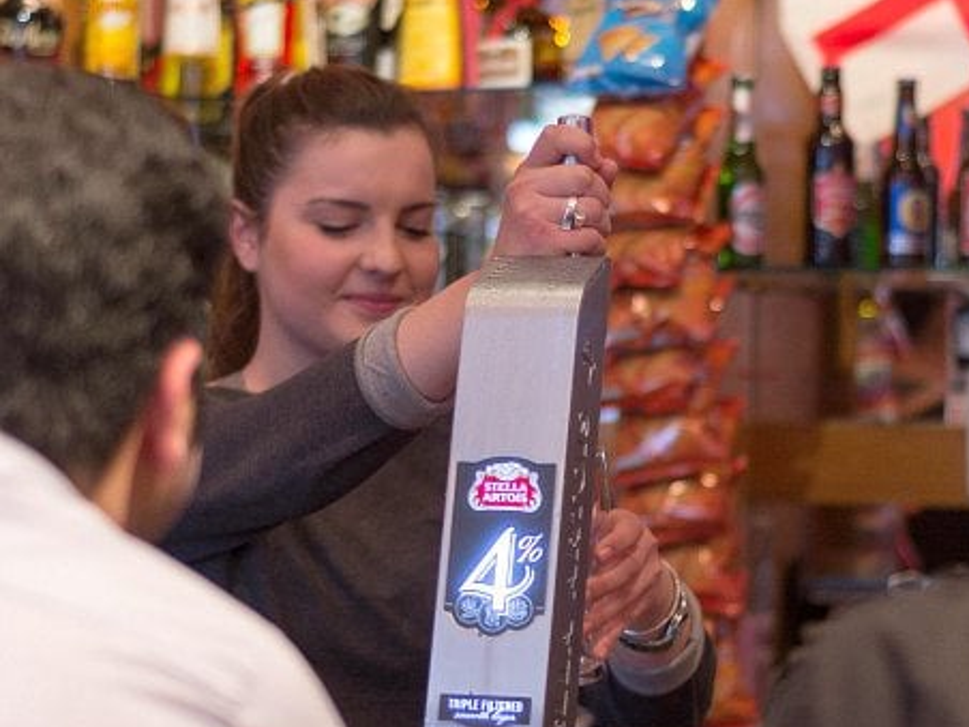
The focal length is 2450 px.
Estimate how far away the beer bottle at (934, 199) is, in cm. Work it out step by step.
Opposite edges: (920, 116), (935, 261)
Physical size ≈ 22.8 cm
Size in pixels = √((935 - 920)² + (261 - 116)²) = 146 px
Depth = focal length · physical size / size in pixels = 2450 · 22.8 / 146 = 382.6 cm
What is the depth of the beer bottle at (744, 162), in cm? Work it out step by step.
Opposite edges: (741, 77), (740, 268)
Physical size ≈ 29.1 cm
Size in pixels = √((741 - 740)² + (268 - 77)²) = 191 px
Depth = focal length · physical size / size in pixels = 2450 · 29.1 / 191 = 373.3 cm
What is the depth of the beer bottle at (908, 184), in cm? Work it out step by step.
Opposite edges: (909, 79), (908, 268)
Physical size ≈ 28.7 cm
Size in pixels = √((909 - 908)² + (268 - 79)²) = 189 px
Depth = focal length · physical size / size in pixels = 2450 · 28.7 / 189 = 372.0 cm
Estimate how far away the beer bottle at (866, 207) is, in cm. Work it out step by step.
Opposite edges: (866, 144), (866, 271)
Physical size ≈ 19.5 cm
Size in pixels = 271 - 144 = 127 px
Depth = focal length · physical size / size in pixels = 2450 · 19.5 / 127 = 376.2 cm
